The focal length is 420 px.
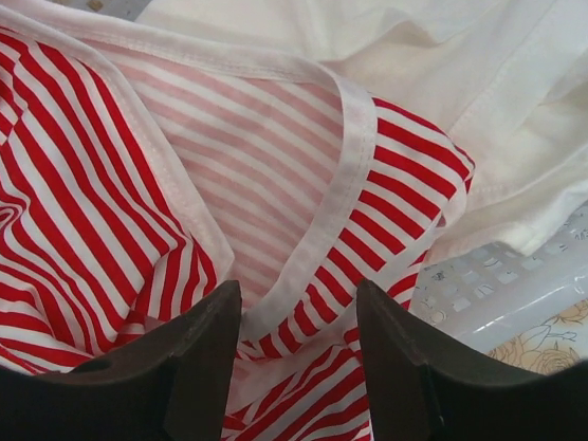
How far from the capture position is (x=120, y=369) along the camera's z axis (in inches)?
2.78

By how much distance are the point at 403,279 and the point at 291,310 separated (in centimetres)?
4.4

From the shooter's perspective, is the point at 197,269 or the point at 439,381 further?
the point at 197,269

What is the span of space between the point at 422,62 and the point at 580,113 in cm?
6.8

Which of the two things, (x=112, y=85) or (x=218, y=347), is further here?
(x=112, y=85)

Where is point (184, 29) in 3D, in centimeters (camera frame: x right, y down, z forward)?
(-5.6, -9.7, 21.5)

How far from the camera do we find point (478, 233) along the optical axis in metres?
0.16

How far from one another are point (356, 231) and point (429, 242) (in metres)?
0.03

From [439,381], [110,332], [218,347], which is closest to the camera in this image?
[439,381]

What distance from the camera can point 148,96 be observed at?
0.17 m

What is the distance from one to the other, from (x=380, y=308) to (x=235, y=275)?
8.1 cm

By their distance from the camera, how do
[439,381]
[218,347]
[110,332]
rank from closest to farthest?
[439,381], [218,347], [110,332]

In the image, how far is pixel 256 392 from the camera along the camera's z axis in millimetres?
161

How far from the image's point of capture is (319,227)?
0.512 ft

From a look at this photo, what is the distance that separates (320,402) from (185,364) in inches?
3.47

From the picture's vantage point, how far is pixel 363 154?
0.15 m

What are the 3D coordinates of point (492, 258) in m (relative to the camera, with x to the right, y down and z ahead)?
(0.083, 0.016, 0.171)

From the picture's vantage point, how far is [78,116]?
167 mm

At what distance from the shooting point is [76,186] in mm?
166

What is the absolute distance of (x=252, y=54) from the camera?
0.553ft

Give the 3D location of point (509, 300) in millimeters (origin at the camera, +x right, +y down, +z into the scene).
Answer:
(78, 29, 148)

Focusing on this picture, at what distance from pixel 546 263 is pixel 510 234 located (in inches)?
0.70

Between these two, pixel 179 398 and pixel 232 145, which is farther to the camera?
pixel 232 145
